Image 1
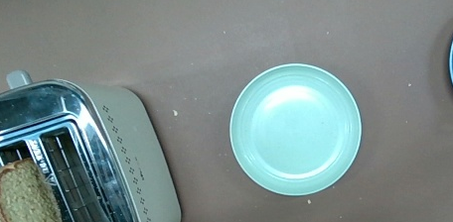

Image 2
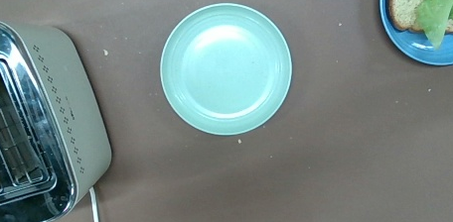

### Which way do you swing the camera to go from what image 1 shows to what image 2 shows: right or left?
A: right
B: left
A

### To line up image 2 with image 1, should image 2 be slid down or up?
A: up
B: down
B

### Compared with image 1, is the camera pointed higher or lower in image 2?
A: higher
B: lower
B

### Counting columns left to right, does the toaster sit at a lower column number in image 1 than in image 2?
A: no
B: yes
A

